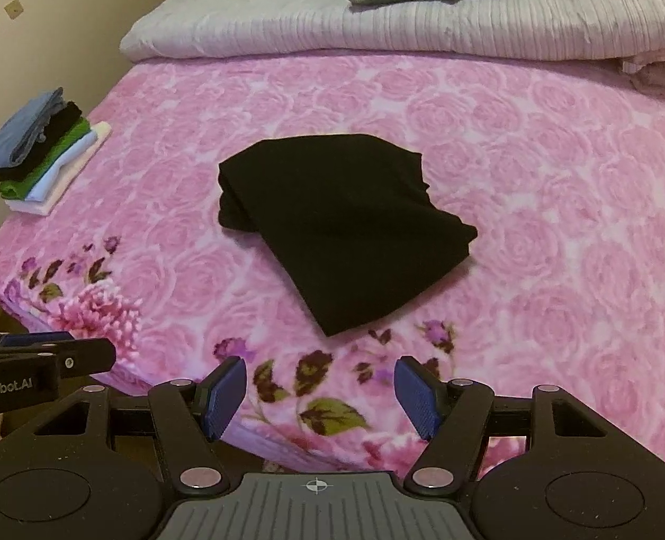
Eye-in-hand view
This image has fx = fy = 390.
closest to lens, pixel <154, 109> or pixel <397, 263>: Pixel <397, 263>
pixel <52, 75> depth from viewpoint: 140.8 cm
range offset pixel <21, 102> behind pixel <404, 146>: 62.7 cm
pixel <65, 0> distance to camera: 127.8 cm
camera depth of pixel <279, 230>: 53.1 cm
